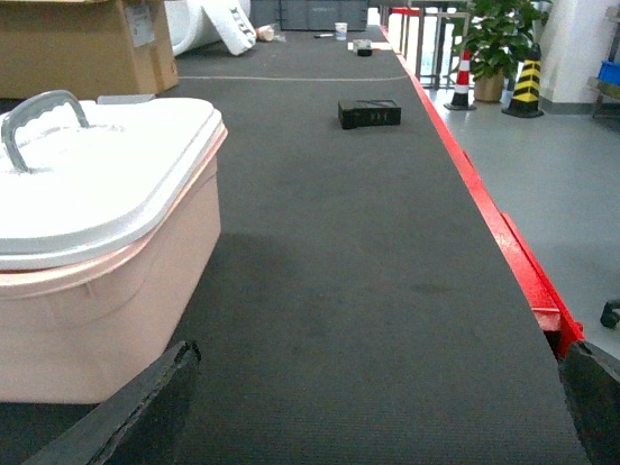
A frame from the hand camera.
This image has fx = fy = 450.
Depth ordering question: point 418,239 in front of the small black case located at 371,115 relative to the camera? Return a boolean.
True
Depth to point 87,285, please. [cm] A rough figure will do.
Approximately 28 centimetres
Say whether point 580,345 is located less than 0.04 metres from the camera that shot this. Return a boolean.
False
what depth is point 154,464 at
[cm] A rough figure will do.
Approximately 8 centimetres
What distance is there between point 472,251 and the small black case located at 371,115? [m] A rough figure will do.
Approximately 0.55 metres
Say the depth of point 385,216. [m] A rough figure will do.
Approximately 0.63 metres
